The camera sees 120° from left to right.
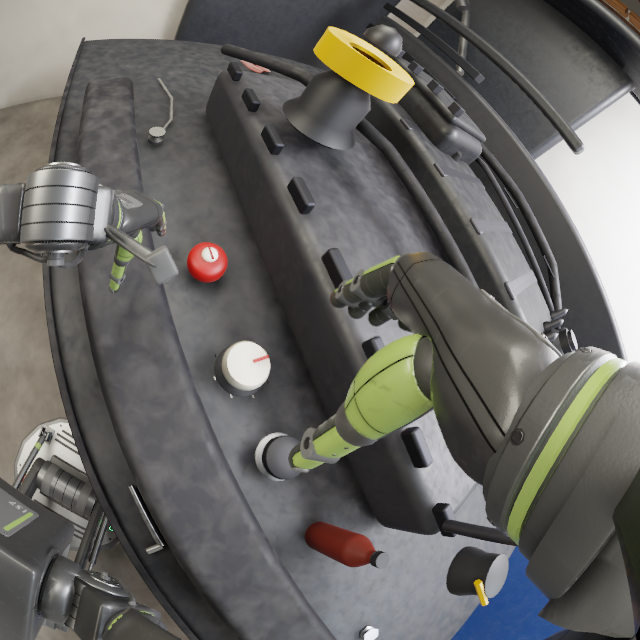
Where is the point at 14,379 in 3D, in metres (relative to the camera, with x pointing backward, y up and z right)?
(-0.853, -0.267, -1.370)

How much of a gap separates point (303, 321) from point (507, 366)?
64.9cm

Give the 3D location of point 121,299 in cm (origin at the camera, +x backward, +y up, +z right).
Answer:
(-43.2, 3.4, -33.1)

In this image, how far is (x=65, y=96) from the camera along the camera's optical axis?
614mm

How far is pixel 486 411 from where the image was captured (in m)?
0.07

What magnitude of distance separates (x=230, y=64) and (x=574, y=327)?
187.2 cm

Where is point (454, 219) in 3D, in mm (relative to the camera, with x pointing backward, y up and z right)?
(-846, 311, 417)

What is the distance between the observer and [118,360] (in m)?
0.40

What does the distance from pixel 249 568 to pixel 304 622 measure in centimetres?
17.1

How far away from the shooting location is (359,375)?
4.42 inches

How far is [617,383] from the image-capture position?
0.04 metres

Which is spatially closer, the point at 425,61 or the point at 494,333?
the point at 494,333

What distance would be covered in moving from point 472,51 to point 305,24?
52.46 inches

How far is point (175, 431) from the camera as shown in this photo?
0.41 m

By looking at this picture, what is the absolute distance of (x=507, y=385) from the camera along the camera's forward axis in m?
0.06

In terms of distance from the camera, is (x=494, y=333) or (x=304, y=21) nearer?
(x=494, y=333)

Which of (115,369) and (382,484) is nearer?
(115,369)

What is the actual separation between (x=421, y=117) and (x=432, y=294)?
113.9 cm

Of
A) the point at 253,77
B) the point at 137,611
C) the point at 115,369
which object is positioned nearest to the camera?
the point at 137,611

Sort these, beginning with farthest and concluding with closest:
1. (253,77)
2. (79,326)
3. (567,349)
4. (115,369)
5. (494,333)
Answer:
1. (253,77)
2. (567,349)
3. (79,326)
4. (115,369)
5. (494,333)

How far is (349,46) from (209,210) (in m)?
0.57

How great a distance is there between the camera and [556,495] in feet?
0.13

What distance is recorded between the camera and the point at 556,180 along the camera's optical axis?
174.0 centimetres
